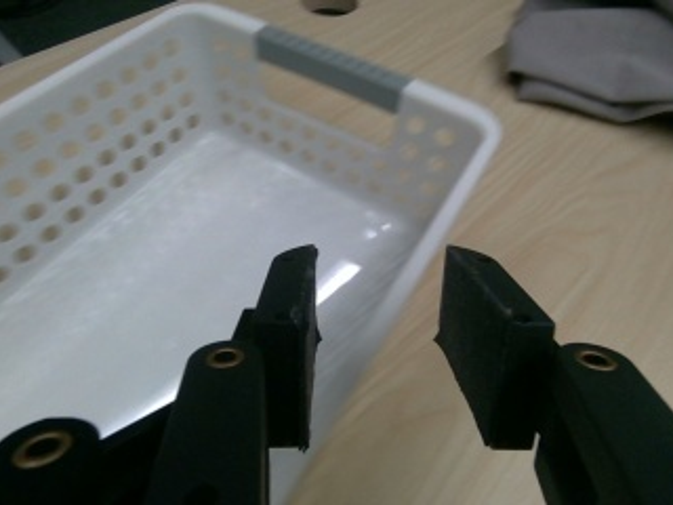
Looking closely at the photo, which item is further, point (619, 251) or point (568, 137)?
point (568, 137)

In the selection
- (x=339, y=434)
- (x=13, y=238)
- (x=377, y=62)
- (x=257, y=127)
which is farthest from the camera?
(x=377, y=62)

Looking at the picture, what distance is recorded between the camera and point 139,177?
25.2 cm

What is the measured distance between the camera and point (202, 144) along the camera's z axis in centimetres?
27.3

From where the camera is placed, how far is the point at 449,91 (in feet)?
1.05

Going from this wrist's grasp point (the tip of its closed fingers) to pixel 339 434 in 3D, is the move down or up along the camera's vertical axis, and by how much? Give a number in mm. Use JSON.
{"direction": "down", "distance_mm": 66}

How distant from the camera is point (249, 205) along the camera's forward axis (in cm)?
25.0

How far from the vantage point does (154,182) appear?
257mm

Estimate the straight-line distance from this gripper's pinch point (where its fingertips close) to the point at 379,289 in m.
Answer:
0.11

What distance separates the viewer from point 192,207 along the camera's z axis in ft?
0.81

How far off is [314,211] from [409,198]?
0.05 meters

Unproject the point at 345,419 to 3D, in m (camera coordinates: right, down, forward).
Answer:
(0.004, 0.069, 0.187)

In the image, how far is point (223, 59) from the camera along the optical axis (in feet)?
0.79

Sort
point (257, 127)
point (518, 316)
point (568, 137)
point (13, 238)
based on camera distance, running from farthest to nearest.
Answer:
point (568, 137)
point (257, 127)
point (13, 238)
point (518, 316)

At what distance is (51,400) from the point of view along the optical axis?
18.8 cm

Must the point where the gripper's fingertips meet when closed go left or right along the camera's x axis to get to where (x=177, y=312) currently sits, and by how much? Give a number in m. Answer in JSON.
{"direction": "left", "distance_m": 0.085}

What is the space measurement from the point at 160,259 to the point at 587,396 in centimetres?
20.8

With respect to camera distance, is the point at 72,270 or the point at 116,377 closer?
the point at 116,377

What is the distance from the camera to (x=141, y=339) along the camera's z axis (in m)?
0.20

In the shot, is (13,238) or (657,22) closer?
(13,238)

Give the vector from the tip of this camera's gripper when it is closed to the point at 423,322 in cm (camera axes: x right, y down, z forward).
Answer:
(3.0, 2.6, 10.1)

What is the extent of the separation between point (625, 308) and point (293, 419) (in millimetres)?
208

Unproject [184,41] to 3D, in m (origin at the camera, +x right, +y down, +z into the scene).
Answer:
(-0.079, -0.110, 0.236)

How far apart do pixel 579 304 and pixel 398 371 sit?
0.324ft

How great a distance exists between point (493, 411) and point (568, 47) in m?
0.33

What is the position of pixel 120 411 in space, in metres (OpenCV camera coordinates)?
(-0.088, 0.065, 0.186)

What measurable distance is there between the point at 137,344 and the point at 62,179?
90 millimetres
